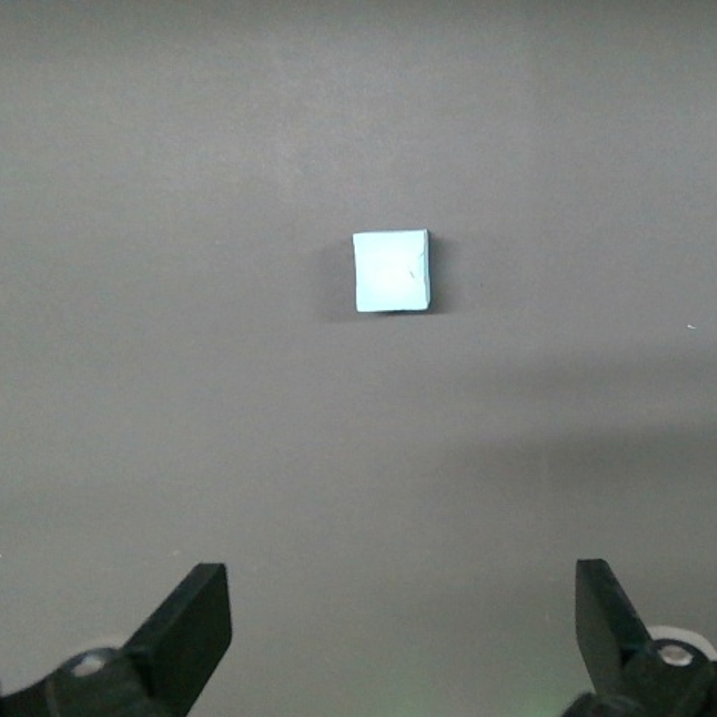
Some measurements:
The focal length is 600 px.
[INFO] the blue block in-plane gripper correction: Left: 1.2in and up: 4.6in
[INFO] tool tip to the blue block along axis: 13.0in
